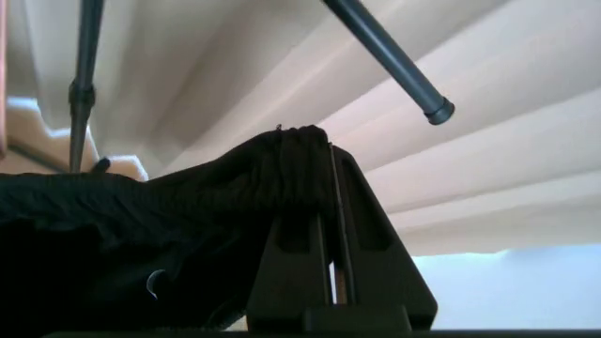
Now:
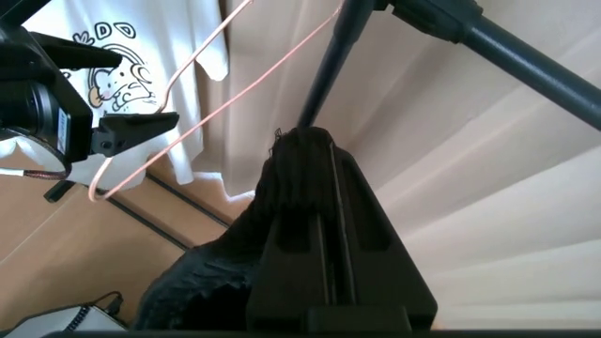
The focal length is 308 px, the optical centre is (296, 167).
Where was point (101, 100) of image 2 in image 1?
out of view
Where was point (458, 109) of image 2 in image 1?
[285, 31]
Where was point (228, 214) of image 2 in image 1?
[50, 153]
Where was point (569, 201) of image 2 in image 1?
[371, 129]
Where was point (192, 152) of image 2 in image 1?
out of view
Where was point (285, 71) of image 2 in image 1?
out of view
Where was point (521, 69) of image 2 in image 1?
moved
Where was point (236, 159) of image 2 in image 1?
[49, 78]
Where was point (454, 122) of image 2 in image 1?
[281, 45]
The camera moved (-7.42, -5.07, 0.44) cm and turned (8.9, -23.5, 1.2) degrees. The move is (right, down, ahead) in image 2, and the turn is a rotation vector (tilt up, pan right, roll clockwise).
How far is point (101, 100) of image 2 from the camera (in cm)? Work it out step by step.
In image 1: out of view, so can't triangulate
Estimated depth ≈ 61.6 cm
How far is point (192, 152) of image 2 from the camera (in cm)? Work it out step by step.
In image 1: out of view, so can't triangulate
Estimated depth ≈ 88.0 cm
